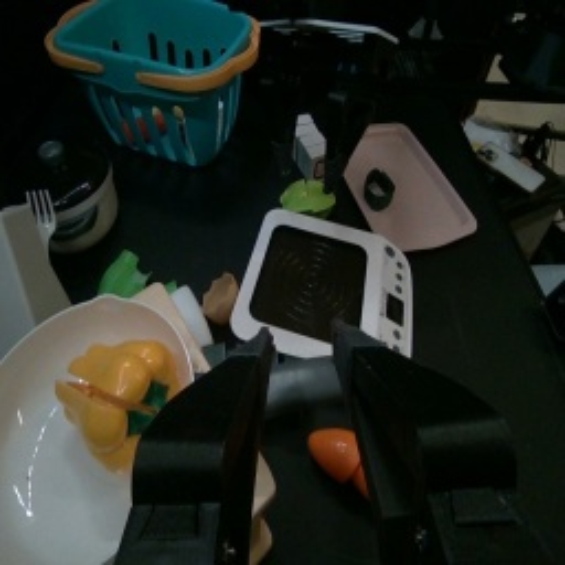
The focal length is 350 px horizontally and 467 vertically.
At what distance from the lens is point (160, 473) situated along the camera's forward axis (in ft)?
0.231

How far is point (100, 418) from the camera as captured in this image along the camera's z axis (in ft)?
0.529

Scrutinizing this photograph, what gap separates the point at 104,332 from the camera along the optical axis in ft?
0.699

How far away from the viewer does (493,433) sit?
7.3cm

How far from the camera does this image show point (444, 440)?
72 millimetres

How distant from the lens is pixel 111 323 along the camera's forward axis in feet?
0.698

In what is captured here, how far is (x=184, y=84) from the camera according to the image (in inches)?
15.31
